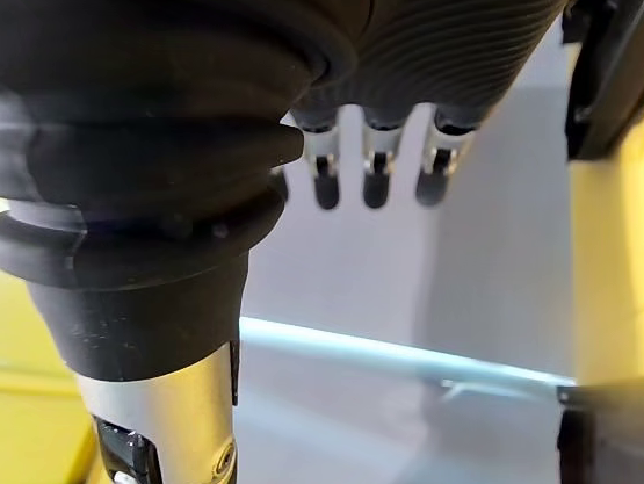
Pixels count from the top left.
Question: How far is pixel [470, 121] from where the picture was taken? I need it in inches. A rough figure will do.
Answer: 4 inches

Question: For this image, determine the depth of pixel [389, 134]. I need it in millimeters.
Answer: 125 millimeters

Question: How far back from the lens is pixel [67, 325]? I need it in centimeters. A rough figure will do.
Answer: 6 centimeters

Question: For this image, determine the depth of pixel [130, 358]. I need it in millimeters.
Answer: 67 millimeters

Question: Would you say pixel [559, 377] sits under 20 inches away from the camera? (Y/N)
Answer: N

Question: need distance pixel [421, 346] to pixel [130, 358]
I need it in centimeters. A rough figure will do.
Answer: 78 centimeters

